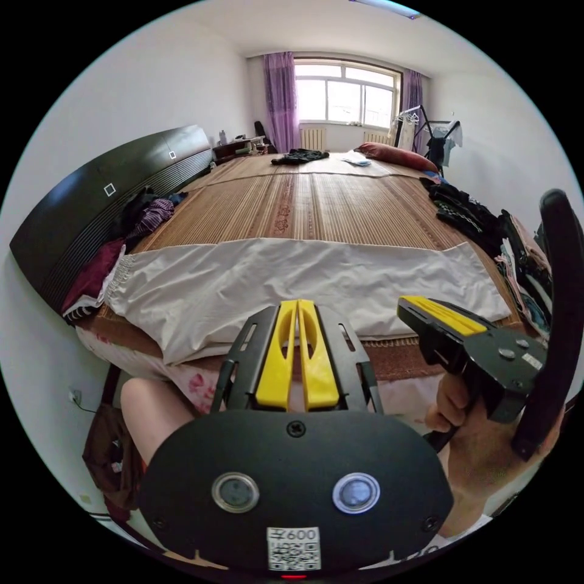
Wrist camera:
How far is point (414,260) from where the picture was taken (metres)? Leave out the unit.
0.578
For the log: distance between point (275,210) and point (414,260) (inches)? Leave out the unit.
29.5
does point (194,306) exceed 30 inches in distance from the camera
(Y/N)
N
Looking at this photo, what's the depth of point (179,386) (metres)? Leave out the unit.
0.434
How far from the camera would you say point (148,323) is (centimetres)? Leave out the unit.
45.7
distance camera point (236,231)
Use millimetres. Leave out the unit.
807
